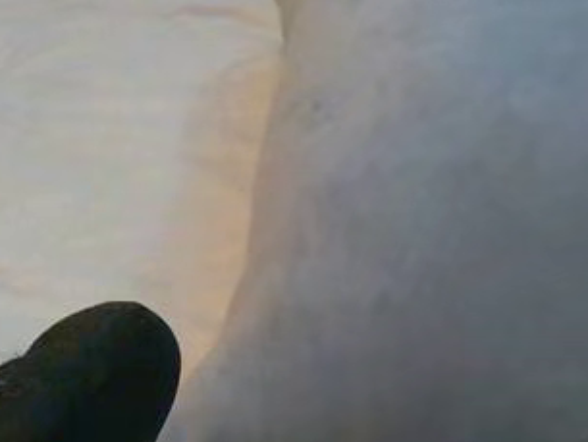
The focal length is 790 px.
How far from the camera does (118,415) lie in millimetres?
85

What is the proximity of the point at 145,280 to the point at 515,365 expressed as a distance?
0.826 feet

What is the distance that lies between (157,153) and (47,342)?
1.415 ft

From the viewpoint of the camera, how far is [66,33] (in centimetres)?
66.8

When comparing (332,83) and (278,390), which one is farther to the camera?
(332,83)

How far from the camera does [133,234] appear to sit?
45.3 cm

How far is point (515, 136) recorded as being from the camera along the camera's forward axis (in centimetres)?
23.6

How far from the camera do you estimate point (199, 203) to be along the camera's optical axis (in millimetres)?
466

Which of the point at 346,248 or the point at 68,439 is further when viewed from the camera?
the point at 346,248

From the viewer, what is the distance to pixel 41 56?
25.32 inches

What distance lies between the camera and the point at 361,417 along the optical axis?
0.220 metres

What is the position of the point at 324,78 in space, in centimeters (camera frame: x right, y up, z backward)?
(1.2, 5.3, -30.4)

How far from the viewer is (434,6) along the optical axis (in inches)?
11.51

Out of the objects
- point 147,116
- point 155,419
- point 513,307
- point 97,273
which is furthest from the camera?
point 147,116

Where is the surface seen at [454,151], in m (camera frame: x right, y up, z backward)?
(0.048, 0.020, -0.235)

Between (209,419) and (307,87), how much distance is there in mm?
138

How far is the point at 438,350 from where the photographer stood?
21.5 centimetres

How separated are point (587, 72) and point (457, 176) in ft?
0.193

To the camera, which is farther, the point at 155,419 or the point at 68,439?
the point at 155,419

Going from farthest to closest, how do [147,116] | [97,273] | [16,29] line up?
[16,29]
[147,116]
[97,273]

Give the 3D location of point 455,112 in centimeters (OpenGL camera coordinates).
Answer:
(5.0, 3.3, -24.4)

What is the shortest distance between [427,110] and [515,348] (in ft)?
0.262

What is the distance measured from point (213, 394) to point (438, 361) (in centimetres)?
7.1
